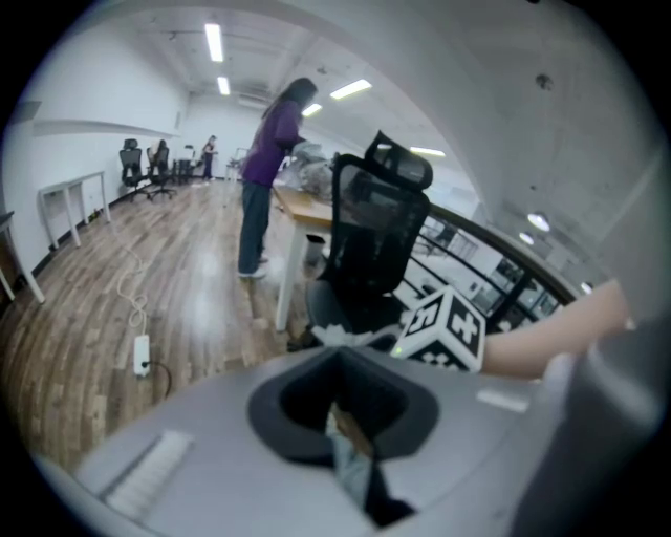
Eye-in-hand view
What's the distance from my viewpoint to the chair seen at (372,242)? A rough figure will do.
Around 637 millimetres
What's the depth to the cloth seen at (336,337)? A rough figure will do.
Around 275 millimetres
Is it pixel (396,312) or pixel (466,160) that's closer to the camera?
Pixel (396,312)
